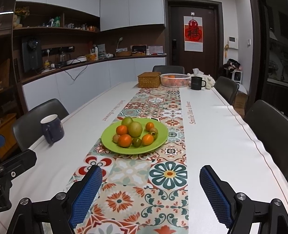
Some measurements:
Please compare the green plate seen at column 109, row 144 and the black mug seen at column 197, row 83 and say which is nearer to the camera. the green plate
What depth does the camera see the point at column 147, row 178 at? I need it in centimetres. approximately 31.2 cm
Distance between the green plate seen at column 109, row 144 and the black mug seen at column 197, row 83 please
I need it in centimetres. approximately 82.8 cm
